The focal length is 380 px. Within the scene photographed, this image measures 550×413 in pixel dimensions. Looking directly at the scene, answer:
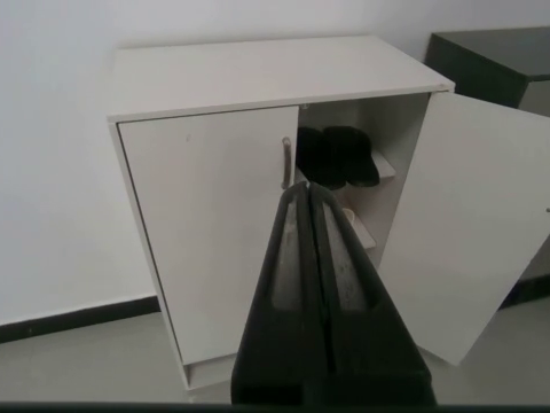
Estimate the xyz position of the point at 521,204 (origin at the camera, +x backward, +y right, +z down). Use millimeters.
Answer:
(-643, 424, -3)

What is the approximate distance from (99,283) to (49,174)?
36.6cm

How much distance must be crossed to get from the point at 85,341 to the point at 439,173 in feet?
3.44

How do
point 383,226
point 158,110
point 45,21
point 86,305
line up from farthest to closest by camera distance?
point 86,305 > point 383,226 > point 45,21 > point 158,110

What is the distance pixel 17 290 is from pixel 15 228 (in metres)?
0.22

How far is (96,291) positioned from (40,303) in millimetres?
148

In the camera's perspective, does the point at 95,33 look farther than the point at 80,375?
No

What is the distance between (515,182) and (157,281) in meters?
0.64

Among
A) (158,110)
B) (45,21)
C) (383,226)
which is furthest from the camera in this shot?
(383,226)

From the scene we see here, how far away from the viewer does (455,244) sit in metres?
0.76

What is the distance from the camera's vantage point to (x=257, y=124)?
0.55m

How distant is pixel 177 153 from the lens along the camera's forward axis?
0.54 meters

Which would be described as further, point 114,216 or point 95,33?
point 114,216

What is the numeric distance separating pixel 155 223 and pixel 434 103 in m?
0.50

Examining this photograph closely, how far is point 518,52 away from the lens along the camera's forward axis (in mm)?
761

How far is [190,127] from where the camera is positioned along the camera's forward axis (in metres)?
0.53

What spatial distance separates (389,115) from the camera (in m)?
0.80

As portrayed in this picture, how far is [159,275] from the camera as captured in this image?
26.61 inches

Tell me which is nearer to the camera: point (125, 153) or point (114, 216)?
point (125, 153)

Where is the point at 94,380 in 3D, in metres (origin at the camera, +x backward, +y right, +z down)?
(-1.026, -0.496, 0.477)

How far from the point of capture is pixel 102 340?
1102 mm

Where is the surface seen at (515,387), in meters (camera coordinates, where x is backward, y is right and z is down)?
(-1.079, 0.696, 0.524)

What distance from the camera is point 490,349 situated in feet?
3.80
